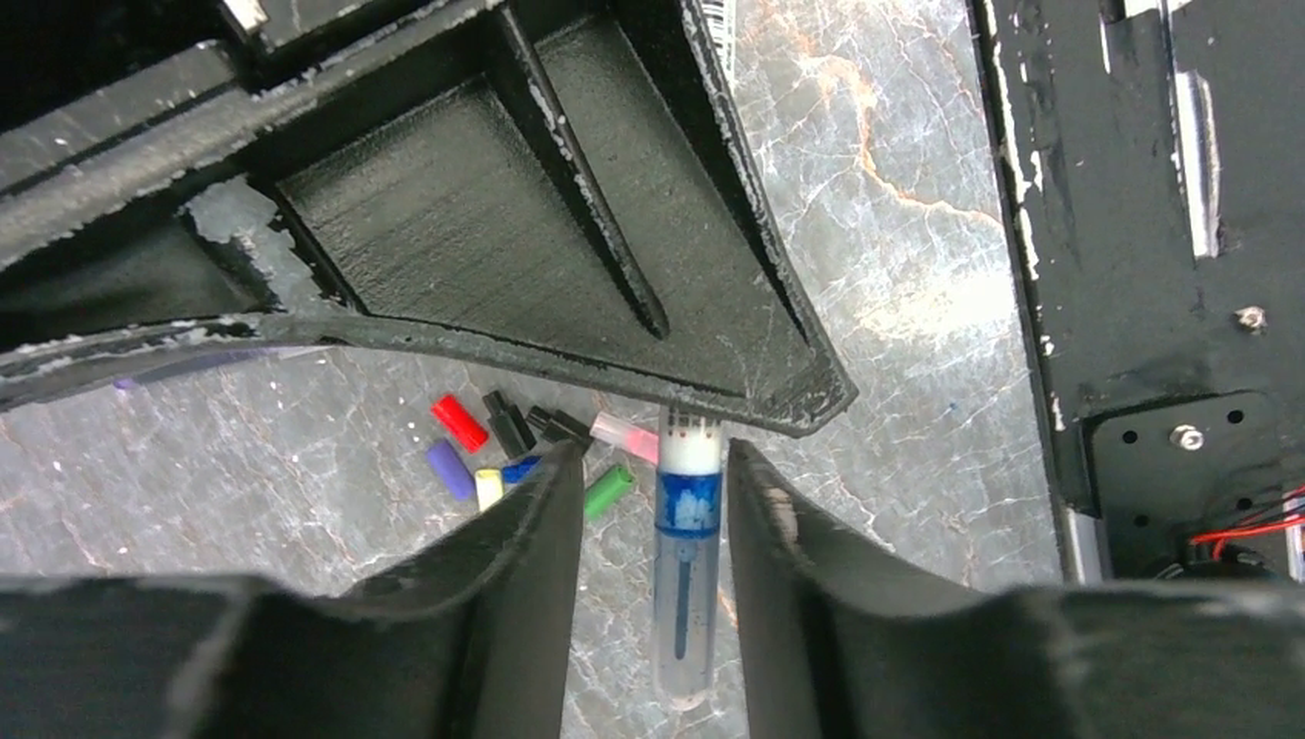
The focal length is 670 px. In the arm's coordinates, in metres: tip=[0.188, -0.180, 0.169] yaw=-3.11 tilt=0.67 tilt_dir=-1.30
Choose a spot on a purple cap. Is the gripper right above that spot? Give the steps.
Purple cap: at (442, 454)
Where the gripper would land: (721, 329)
Error right in the picture ≈ -0.136 m
Error up in the picture ≈ -0.064 m
Picture right, in the arm's axes = (cos(yaw), sin(yaw)) = (cos(-3.11), sin(-3.11)) = (-1.000, -0.032)
Picture up, in the arm's axes = (-sin(yaw), cos(yaw)) = (0.032, -1.000)
Move = error right × picture right + error up × picture up = -0.136 × (-1.000, -0.032) + (-0.064) × (0.032, -1.000) = (0.134, 0.068) m
Goal = tip + move = (0.188, -0.180) + (0.134, 0.068) = (0.322, -0.112) m
Distance to move = √(0.134² + 0.068²) = 0.150 m
Lined up (within 0.02 m)? 0.150 ≥ 0.02, so no
